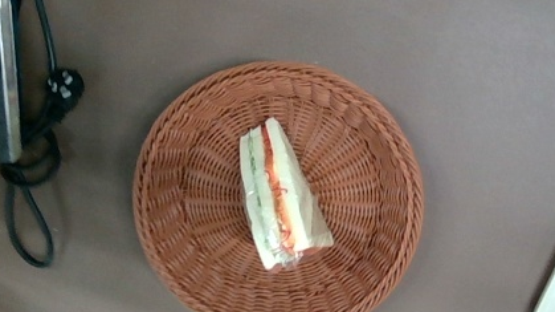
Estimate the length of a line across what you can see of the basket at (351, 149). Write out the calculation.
Physical size: about 29.4 cm
Opposite edges: (134, 201), (423, 201)
Size in pixels = 423 - 134 = 289 px
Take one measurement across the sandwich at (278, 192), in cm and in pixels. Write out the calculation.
Physical size: about 6.5 cm
Opposite edges: (246, 207), (307, 180)
Size in pixels = sqrt((307 - 246)^2 + (207 - 180)^2) = 67 px
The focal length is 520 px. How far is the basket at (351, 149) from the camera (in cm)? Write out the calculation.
Depth = focal length * physical size / size in pixels = 520 * 29.4 / 289 = 52.9 cm
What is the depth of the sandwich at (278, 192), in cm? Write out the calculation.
Depth = focal length * physical size / size in pixels = 520 * 6.5 / 67 = 50.4 cm
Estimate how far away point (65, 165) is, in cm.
56.7
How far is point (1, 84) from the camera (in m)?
0.443
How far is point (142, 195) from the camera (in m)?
0.522
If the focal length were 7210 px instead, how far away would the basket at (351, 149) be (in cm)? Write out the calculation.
Depth = focal length * physical size / size in pixels = 7210 * 29.4 / 289 = 733.5 cm
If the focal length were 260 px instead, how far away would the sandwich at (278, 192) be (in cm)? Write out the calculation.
Depth = focal length * physical size / size in pixels = 260 * 6.5 / 67 = 25.2 cm
